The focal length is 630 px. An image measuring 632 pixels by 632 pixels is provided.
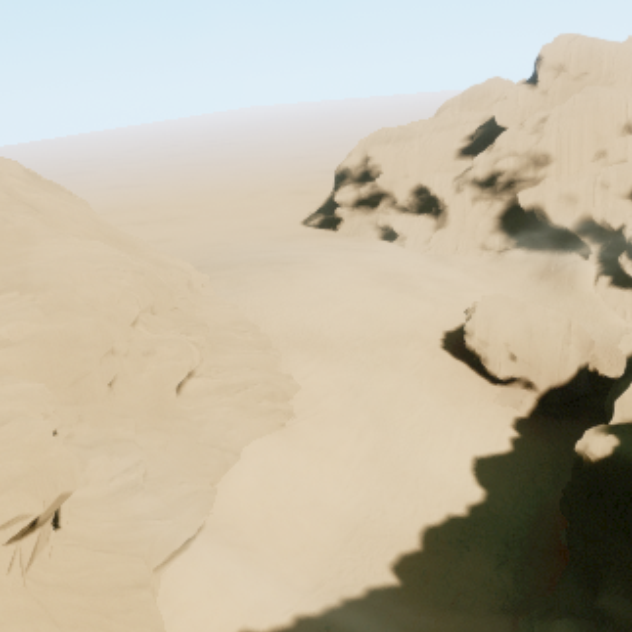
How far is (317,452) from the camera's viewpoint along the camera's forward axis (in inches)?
1408

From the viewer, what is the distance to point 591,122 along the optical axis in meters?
75.2

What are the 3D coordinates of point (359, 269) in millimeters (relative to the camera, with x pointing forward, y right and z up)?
(66385, 4765, 5226)

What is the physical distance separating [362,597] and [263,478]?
723 centimetres

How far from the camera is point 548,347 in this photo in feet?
144

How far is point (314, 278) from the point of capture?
199 ft

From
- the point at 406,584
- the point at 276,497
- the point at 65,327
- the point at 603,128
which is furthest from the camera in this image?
the point at 603,128

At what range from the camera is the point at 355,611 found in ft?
88.5

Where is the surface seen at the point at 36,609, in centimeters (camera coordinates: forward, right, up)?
(1549, -638, -667)

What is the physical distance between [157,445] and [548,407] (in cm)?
2699

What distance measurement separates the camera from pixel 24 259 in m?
28.9

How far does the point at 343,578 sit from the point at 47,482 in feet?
54.8

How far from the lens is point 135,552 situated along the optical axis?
72.3ft

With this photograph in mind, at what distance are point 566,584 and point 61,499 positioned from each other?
16.7 metres

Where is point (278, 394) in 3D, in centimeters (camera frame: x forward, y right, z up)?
(3862, -212, -457)

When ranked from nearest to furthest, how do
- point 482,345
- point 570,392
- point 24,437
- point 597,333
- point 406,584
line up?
1. point 24,437
2. point 406,584
3. point 570,392
4. point 482,345
5. point 597,333

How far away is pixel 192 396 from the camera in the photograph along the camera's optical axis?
110 ft

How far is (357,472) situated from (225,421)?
825 centimetres

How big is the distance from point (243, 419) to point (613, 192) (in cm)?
5370

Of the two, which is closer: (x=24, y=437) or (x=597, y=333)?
(x=24, y=437)

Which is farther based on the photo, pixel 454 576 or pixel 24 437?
pixel 454 576

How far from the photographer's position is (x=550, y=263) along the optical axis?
226 feet

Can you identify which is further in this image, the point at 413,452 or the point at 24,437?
the point at 413,452
